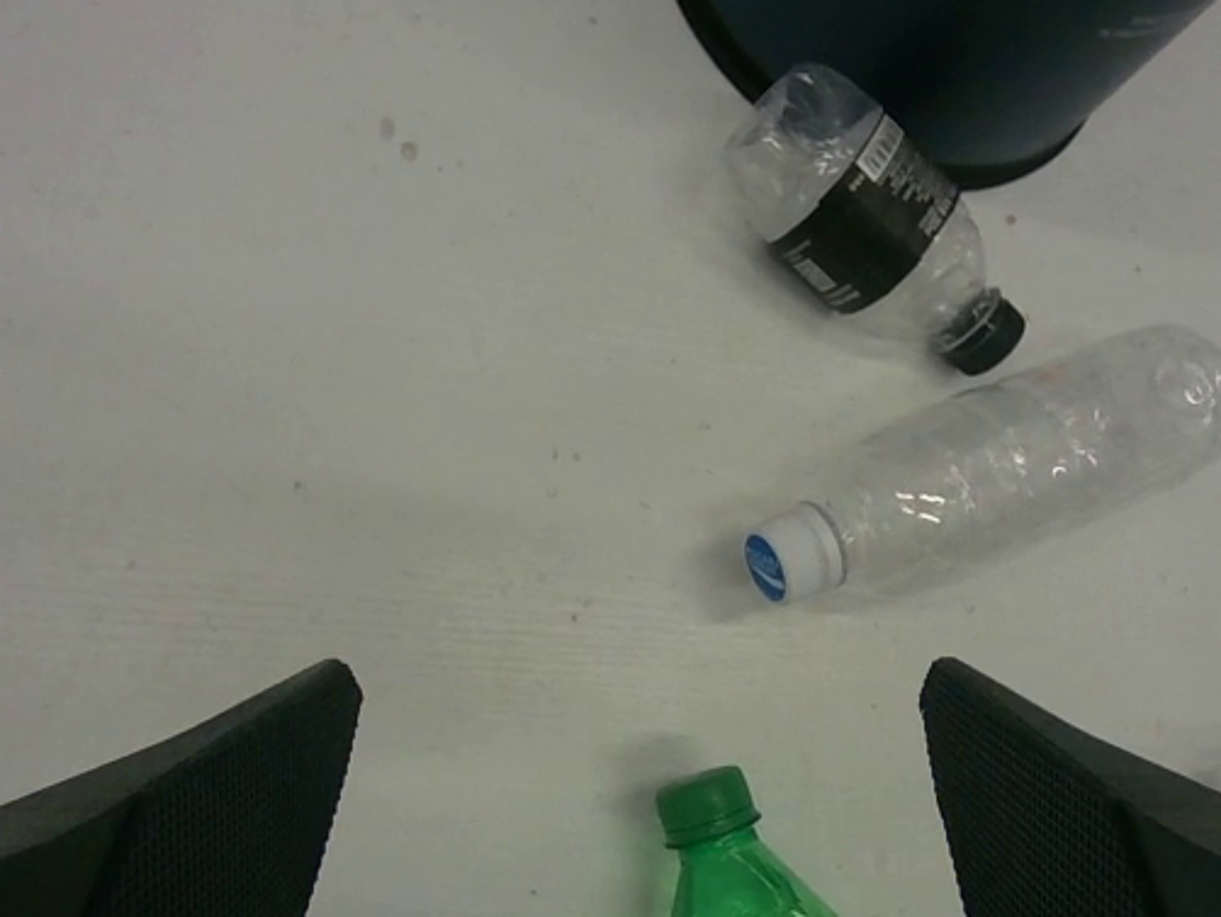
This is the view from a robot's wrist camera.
gripper aperture needed for the black label? Tell me briefly. -> Just about 39 millimeters.
how far away is the black label from the camera in this shot
Answer in a sentence. -> The depth is 333 millimeters.
Estimate the physical length of the black label from the picture. Tell me briefly. -> around 59 millimeters
